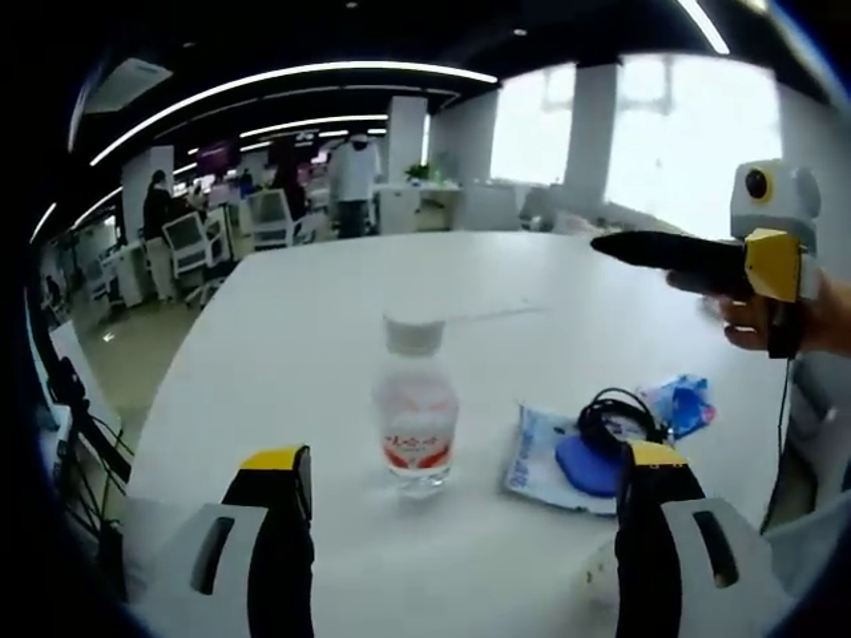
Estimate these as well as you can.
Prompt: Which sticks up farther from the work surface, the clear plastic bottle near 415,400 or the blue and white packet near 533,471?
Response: clear plastic bottle

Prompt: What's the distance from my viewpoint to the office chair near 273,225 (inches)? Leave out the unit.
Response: 80.7

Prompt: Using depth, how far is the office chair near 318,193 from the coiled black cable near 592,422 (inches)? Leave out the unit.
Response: 127.1

